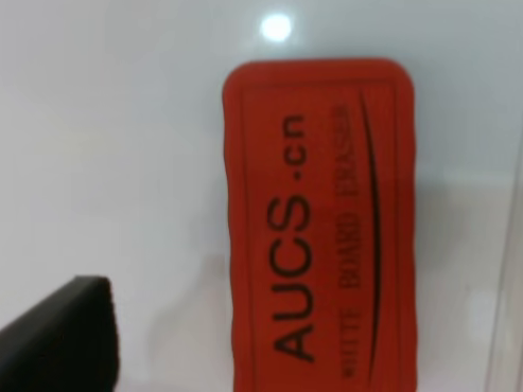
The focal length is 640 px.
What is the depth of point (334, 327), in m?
0.206
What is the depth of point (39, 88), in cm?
22.0
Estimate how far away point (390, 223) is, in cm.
20.6
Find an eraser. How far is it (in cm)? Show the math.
Location: (319, 137)
Opposite edges: (229, 227), (413, 225)
Apparent span = √((413 − 229)² + (227 − 225)²) = 184 px
True span ≈ 5.8 cm
Distance = focal length × true span ÷ apparent span = 640 × 5.8 ÷ 184 = 20.2 cm
